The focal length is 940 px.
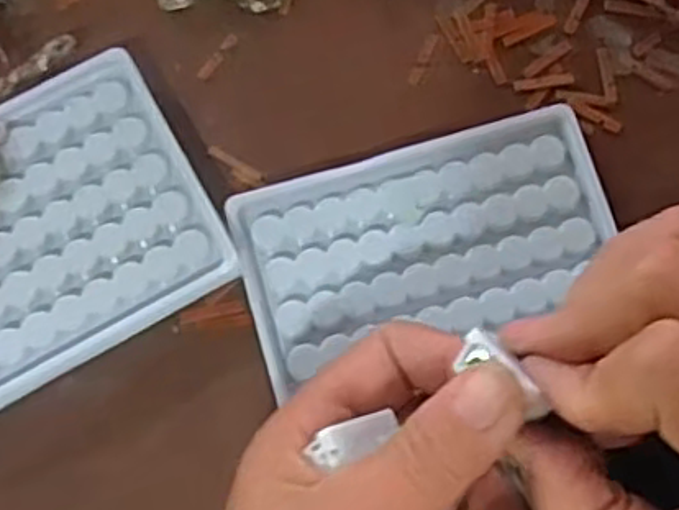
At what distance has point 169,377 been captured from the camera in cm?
33.8

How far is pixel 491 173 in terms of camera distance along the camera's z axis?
13.35 inches

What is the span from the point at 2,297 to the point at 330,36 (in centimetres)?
15.3

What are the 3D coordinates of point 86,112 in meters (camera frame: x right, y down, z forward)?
(-0.092, -0.052, 0.341)

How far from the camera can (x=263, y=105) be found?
0.355 meters

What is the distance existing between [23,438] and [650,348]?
0.224 meters

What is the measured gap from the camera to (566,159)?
338 mm

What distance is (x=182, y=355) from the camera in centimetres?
33.8

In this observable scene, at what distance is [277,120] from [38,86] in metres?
0.088

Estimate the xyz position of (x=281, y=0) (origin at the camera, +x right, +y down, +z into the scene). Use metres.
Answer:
(-0.022, -0.098, 0.359)

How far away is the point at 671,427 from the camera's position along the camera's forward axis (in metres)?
0.202

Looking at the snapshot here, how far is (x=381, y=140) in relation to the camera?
13.91 inches

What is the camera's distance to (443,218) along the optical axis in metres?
0.336

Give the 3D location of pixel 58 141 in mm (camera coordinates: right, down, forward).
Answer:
(-101, -41, 338)

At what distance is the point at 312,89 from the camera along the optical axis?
35.7 cm

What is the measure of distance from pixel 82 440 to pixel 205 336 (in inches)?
2.20
